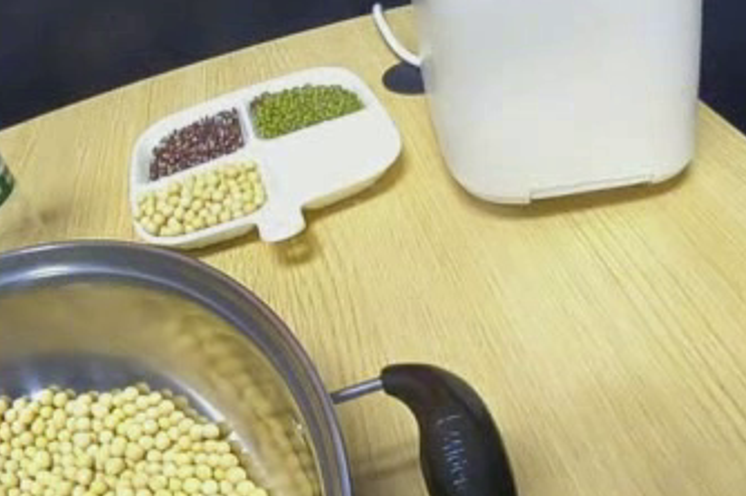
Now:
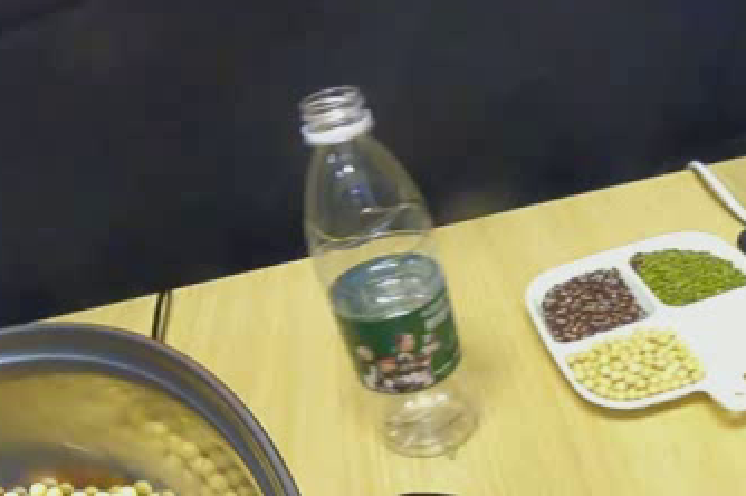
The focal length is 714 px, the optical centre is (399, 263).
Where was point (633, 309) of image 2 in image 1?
[232, 146]
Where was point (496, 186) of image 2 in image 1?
[180, 55]
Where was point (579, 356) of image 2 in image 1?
[149, 195]
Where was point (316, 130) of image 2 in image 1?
out of view
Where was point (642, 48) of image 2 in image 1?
out of view
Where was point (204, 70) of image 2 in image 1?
out of view
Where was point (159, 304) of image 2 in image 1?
out of view
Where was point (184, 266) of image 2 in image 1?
out of view
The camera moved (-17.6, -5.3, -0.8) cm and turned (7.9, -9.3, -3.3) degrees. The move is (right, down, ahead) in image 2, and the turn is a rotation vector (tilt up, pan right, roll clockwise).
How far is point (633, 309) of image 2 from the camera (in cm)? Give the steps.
In image 1: (232, 146)
Lens distortion: too large to triangulate
Estimated depth ≈ 42.5 cm
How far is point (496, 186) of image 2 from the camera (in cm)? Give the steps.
In image 1: (180, 55)
Lens distortion: too large to triangulate
Estimated depth ≈ 65.0 cm
